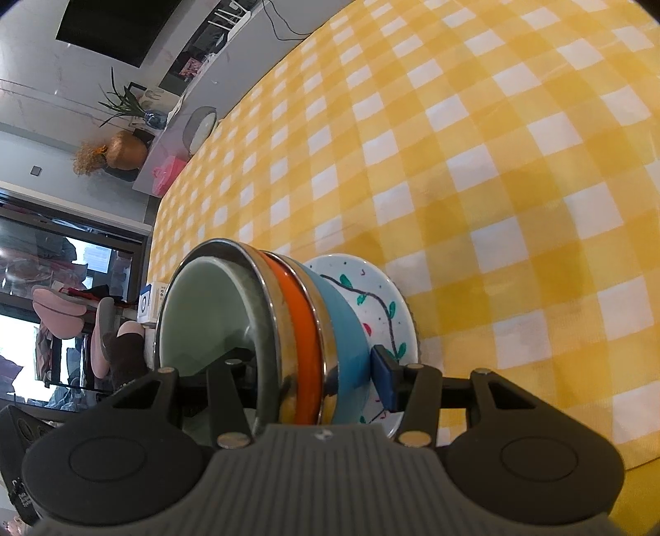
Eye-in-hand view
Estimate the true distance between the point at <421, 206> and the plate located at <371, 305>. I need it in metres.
About 0.072 metres apart.

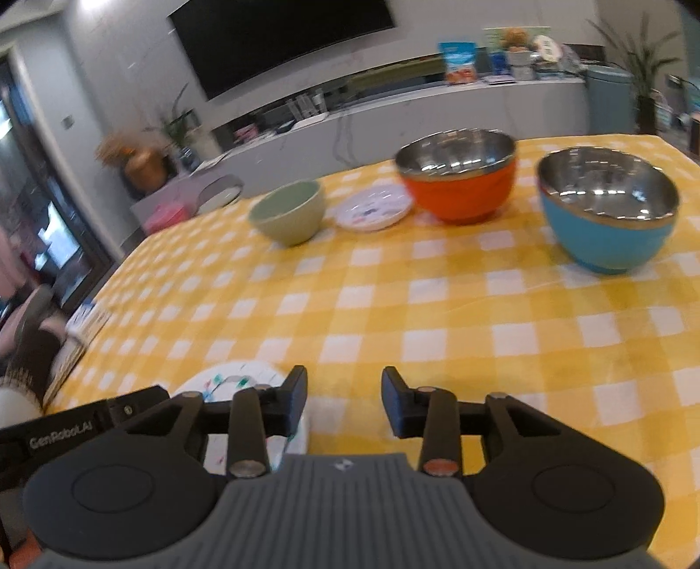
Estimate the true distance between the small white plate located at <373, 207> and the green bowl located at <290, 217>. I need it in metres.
About 0.104 metres apart.

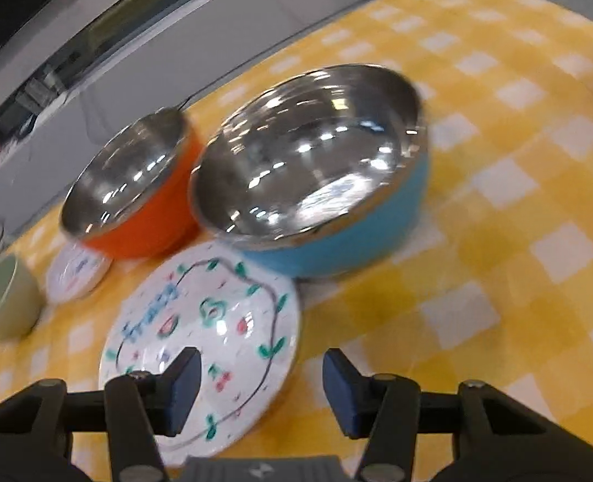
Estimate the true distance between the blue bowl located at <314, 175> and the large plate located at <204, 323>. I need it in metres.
About 0.106 metres apart.

